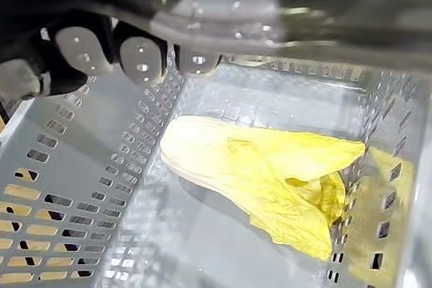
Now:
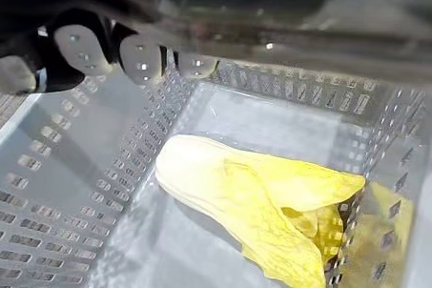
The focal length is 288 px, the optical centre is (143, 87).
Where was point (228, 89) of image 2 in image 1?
hidden
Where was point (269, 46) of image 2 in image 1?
on the gripper
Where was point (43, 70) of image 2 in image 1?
on the gripper
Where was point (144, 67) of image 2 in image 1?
on the gripper
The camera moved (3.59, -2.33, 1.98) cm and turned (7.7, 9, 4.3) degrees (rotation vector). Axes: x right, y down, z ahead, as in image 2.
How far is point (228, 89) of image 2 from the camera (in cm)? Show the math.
Same point in image 1: hidden, so can't triangulate
Depth by eye: about 33.8 cm
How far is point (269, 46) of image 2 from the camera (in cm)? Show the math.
Same point in image 1: it moves with the camera, so can't triangulate
Depth by eye: about 5.3 cm
